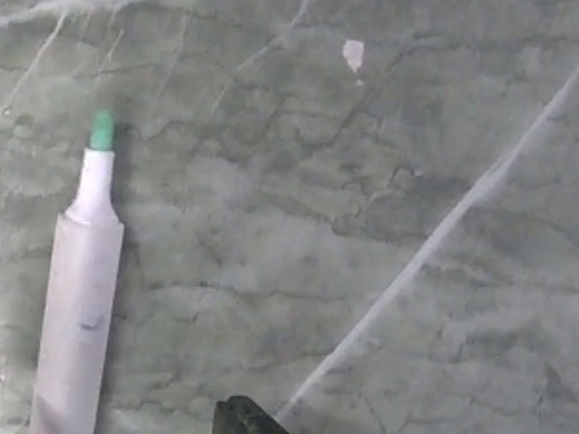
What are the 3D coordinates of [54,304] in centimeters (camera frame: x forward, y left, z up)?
(15.6, 4.6, -1.7)

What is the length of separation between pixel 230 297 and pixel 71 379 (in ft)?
0.118

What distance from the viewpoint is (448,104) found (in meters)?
0.160

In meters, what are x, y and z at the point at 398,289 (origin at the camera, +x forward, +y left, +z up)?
(0.165, -0.020, -0.014)

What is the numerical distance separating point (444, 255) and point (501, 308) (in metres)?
0.015

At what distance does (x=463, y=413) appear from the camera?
0.171 metres

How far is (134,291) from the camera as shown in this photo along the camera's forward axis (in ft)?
0.527

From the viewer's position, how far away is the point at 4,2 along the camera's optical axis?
0.490ft

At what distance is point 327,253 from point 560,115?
0.047 meters

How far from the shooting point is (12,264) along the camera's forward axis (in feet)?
0.516

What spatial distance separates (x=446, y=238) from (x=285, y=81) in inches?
1.66

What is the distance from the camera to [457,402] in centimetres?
17.0

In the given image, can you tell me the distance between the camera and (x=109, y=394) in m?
0.164

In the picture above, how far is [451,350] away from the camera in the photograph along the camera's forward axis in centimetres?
16.8

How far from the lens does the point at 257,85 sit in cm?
15.6

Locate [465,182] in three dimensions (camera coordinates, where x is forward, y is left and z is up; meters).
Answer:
(0.163, -0.031, 0.006)

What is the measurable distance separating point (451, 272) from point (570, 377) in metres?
0.032

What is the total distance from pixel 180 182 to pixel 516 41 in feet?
0.210
